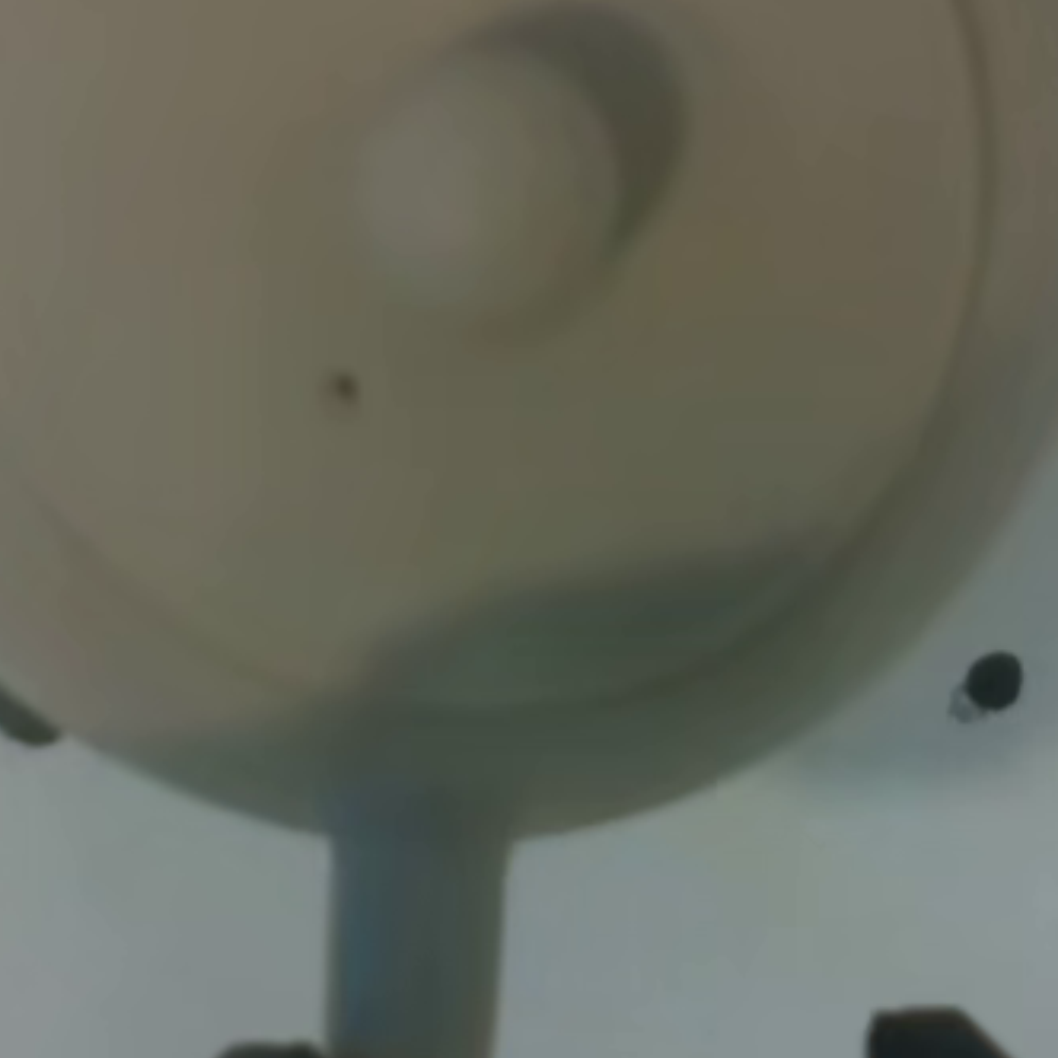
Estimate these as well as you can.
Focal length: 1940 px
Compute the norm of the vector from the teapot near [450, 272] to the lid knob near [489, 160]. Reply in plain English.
The distance separating the teapot and the lid knob is roughly 0.4 in.

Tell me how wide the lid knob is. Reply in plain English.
The estimated width of the lid knob is 0.9 in.

